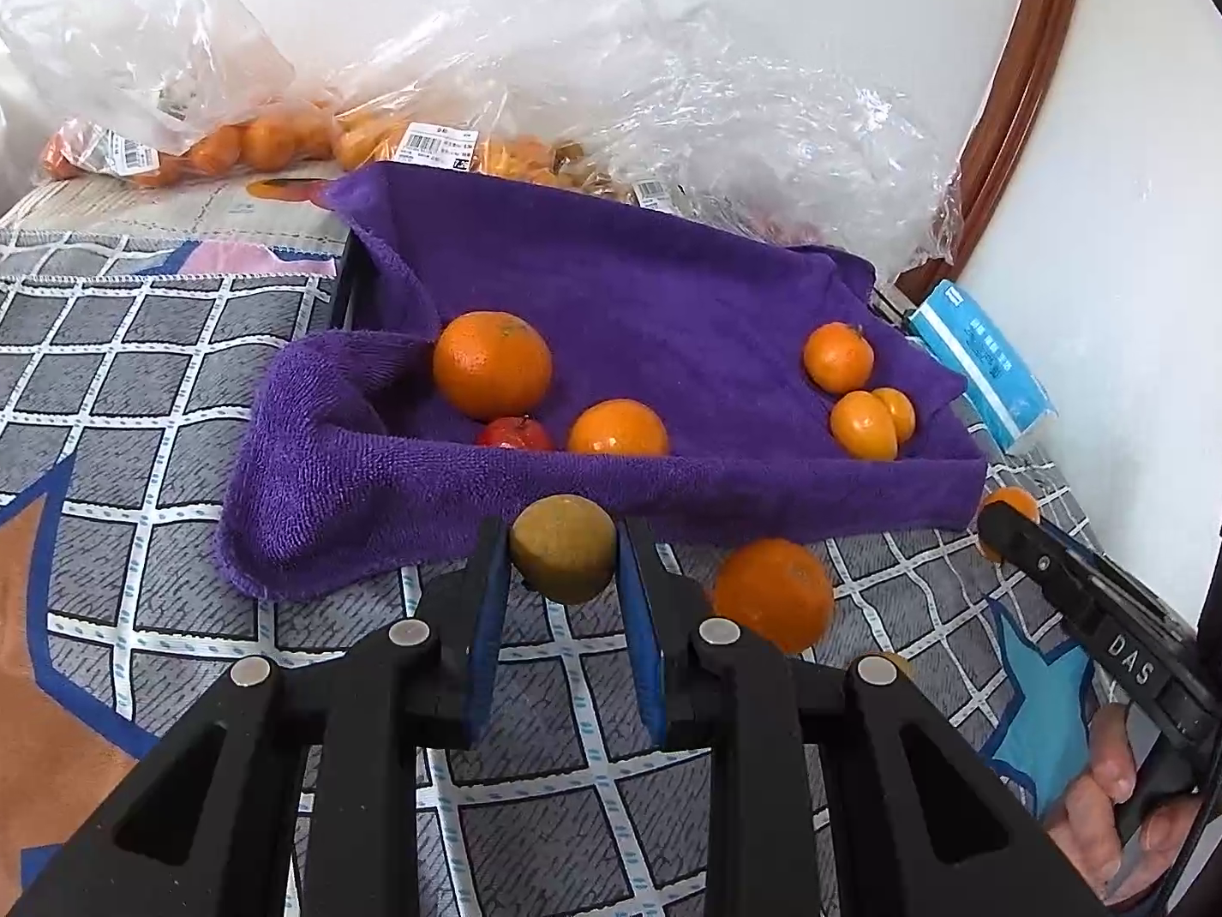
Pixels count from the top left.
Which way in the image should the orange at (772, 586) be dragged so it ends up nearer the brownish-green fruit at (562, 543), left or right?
Left
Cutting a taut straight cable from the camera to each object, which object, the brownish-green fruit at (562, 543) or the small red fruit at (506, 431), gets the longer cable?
The small red fruit
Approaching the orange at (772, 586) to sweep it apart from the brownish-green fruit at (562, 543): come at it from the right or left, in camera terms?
Left
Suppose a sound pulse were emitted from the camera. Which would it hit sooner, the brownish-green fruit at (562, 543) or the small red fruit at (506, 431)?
The brownish-green fruit
